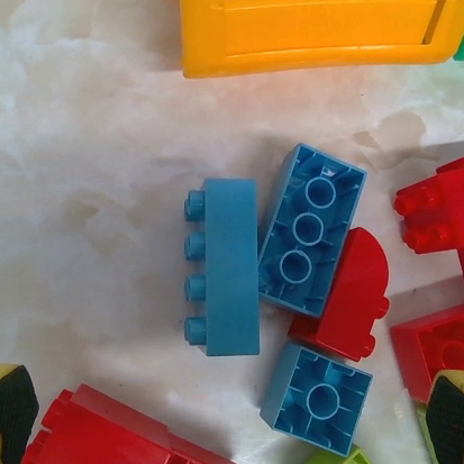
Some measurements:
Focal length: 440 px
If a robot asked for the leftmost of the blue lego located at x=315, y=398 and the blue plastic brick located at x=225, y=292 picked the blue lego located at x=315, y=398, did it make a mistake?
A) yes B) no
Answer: A)
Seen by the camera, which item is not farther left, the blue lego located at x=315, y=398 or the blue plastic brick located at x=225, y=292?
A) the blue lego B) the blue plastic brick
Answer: A)
